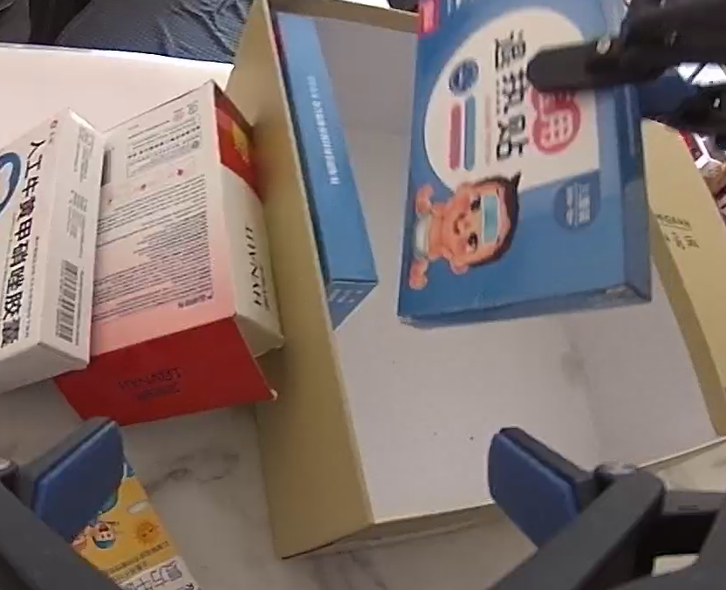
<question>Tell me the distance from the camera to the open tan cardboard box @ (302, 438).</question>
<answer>~0.269 m.</answer>
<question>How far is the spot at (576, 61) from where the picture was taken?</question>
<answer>~0.211 m.</answer>
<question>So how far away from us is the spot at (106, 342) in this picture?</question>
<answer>~0.266 m.</answer>
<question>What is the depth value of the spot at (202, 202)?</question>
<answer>~0.280 m.</answer>
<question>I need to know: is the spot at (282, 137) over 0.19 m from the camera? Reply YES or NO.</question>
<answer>YES.</answer>
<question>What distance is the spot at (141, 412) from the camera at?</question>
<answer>~0.282 m.</answer>
